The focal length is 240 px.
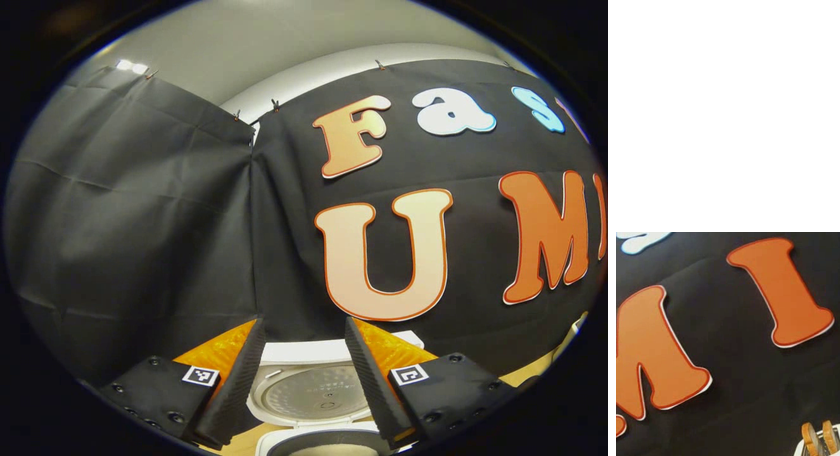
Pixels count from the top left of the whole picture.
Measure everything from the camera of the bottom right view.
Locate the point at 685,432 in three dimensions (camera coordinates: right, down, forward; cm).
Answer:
(-11.0, 23.5, 52.8)

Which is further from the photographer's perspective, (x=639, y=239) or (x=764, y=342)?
(x=639, y=239)

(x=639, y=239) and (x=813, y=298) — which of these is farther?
(x=639, y=239)

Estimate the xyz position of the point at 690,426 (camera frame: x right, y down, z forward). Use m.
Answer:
(-0.093, 0.220, 0.528)

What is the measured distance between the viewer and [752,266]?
55.8 centimetres

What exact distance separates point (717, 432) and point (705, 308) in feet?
1.10

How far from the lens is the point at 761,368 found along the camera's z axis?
1.758 feet

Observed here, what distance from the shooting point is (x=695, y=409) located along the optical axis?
0.53m

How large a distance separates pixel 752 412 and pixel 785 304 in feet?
0.99

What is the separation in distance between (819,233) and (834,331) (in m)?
0.33

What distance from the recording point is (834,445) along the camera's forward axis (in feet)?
1.19

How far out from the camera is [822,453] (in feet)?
1.29

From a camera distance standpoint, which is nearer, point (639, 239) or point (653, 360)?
point (653, 360)

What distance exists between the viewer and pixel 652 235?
617mm

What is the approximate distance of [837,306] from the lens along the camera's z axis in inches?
21.40

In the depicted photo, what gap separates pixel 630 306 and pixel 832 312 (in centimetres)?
49.8

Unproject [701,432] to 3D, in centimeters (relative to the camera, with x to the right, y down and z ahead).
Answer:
(-6.7, 23.7, 52.7)

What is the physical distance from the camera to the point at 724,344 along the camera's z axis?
0.54 metres

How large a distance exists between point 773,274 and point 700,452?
0.53 metres

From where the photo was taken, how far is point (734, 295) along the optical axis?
553 millimetres

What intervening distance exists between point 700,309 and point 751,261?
0.601ft
